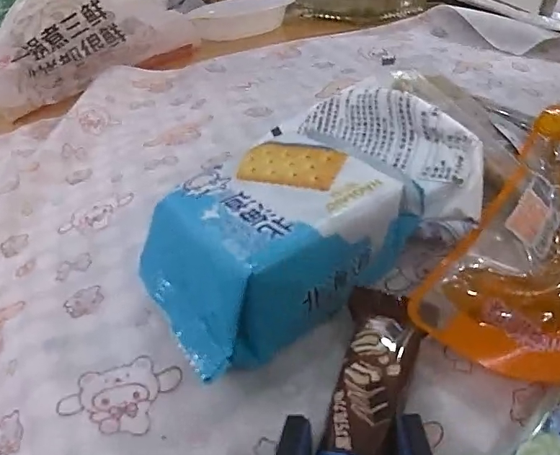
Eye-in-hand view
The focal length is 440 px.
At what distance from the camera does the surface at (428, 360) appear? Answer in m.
The depth is 0.138 metres.
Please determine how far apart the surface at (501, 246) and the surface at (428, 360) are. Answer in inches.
It comes to 2.1 inches.
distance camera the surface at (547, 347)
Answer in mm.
Approximately 120 millimetres.
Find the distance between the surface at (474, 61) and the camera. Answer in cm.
It's 38.1 centimetres away.
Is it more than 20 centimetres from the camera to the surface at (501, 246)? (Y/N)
N
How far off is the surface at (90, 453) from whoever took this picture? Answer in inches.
The camera is 4.9 inches from the surface at (90, 453).
